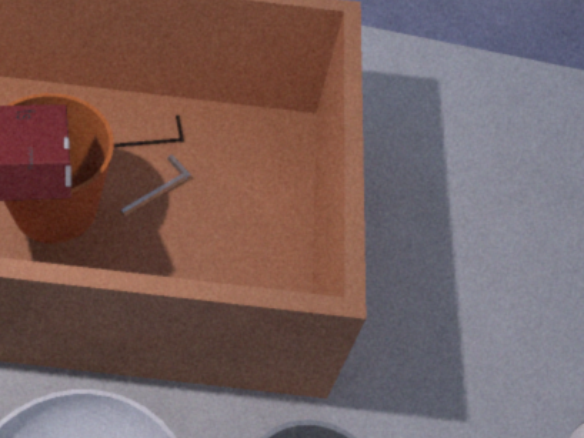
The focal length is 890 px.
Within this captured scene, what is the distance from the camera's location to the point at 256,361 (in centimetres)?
57.0

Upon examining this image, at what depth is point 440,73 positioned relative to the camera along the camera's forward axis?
797mm

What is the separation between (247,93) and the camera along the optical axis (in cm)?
72.7

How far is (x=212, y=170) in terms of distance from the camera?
698 mm
